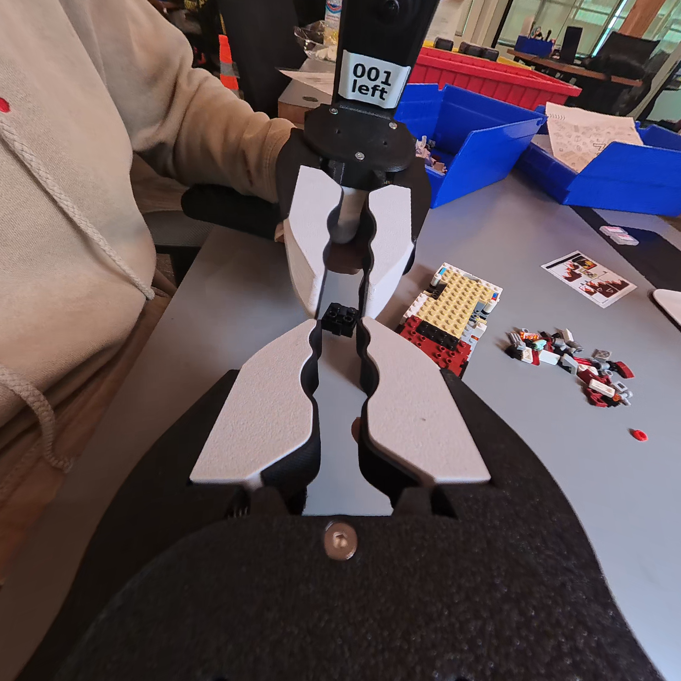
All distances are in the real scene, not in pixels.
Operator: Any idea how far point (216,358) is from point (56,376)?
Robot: About 3.3 inches
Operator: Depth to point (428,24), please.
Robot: About 5.5 inches
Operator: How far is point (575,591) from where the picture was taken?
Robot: About 1.8 inches
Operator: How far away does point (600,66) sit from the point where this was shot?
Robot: About 89.3 inches
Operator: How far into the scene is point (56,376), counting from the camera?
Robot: About 6.3 inches
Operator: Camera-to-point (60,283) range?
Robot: About 6.5 inches
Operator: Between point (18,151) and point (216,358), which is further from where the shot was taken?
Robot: Point (216,358)
